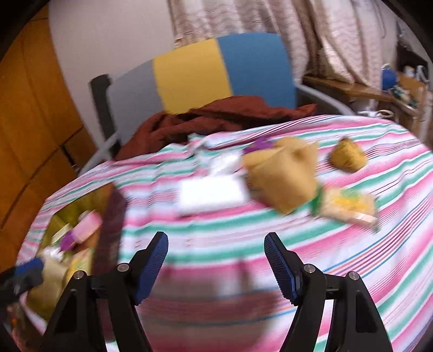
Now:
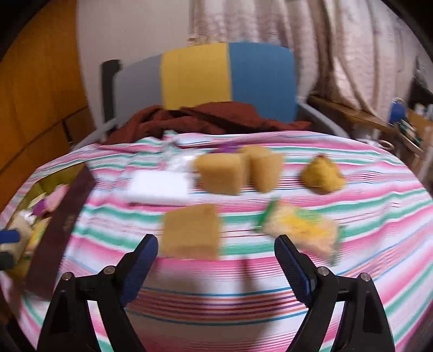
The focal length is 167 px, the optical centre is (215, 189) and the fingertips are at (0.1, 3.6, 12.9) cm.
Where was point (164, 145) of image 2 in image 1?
[190, 150]
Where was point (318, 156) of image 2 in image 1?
[342, 138]
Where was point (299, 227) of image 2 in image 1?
[347, 205]
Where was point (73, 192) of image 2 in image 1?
[109, 216]
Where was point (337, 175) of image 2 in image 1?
[360, 153]
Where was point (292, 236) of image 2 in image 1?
[344, 214]
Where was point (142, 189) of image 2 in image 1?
[194, 198]
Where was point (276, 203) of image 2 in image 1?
[324, 187]
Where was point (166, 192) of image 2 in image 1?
[222, 197]
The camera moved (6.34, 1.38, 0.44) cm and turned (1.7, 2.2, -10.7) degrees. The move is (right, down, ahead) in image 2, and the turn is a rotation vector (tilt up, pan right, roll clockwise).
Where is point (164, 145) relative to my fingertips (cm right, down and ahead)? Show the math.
Same point in image 1: (190, 150)
Lens distortion: too large to triangulate
Depth ≈ 33.7 cm
Right of the camera ≈ -11.0 cm
Down from the camera ≈ -9.4 cm
Offset = (right, down, depth) − fingertips = (-11.0, -9.4, 33.7) − (0.1, 3.6, 12.9) = (-11.1, -13.0, 20.8) cm
Between the fingers? no
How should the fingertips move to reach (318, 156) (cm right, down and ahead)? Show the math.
Same point in image 1: (342, 138)
Lens distortion: too large to triangulate
Depth ≈ 21.9 cm
Right of the camera ≈ 16.0 cm
Down from the camera ≈ -5.2 cm
Offset = (right, down, depth) − fingertips = (16.0, -5.2, 21.9) − (0.1, 3.6, 12.9) = (15.9, -8.8, 9.0) cm
Between the fingers? no
